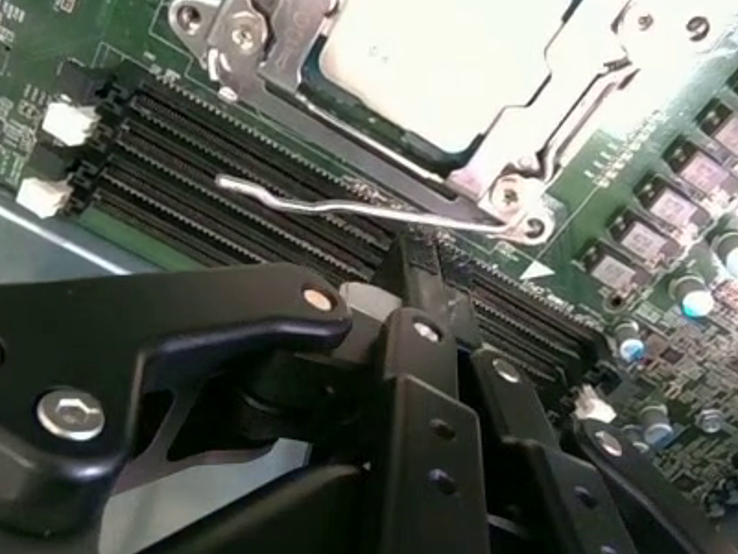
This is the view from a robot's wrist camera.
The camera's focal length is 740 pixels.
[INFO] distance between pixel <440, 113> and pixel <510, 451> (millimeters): 87
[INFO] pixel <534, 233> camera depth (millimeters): 186
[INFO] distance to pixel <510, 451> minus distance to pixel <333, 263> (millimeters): -91
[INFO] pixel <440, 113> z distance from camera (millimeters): 163
